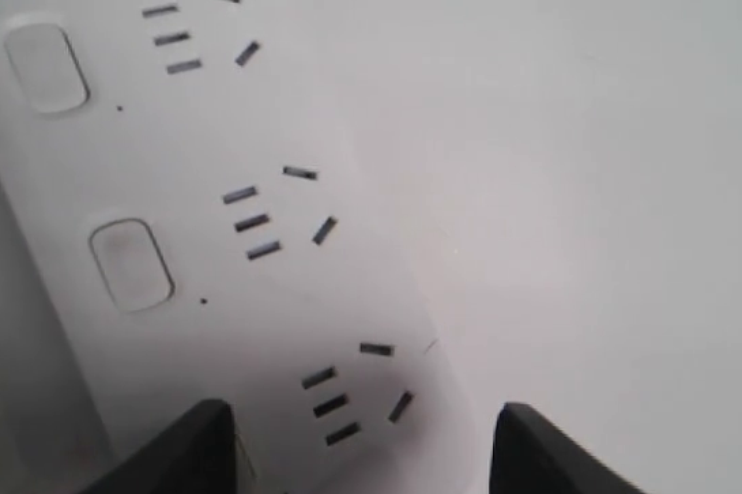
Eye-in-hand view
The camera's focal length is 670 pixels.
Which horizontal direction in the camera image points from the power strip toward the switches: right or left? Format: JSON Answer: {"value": "left"}
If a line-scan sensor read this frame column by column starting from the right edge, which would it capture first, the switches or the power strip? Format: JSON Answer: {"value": "the power strip"}
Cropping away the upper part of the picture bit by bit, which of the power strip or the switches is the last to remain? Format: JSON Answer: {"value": "the power strip"}
